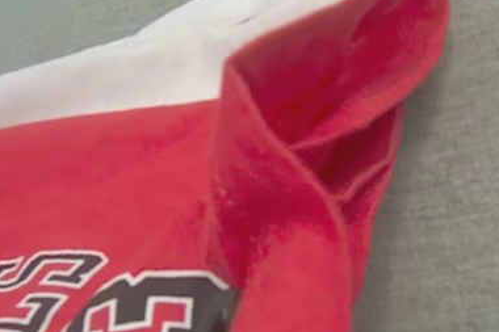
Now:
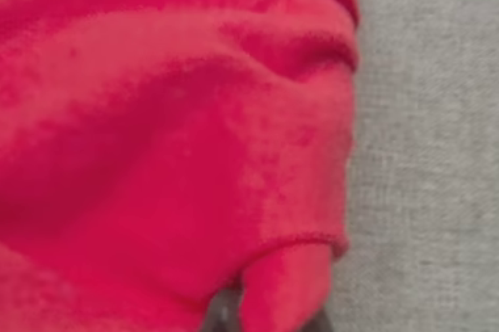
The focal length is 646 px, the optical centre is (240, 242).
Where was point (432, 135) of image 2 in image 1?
out of view
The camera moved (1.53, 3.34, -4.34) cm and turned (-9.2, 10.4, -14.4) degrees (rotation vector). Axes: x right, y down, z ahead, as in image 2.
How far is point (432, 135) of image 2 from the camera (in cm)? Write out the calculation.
Match in image 1: out of view, so can't triangulate
Depth ≈ 13.7 cm
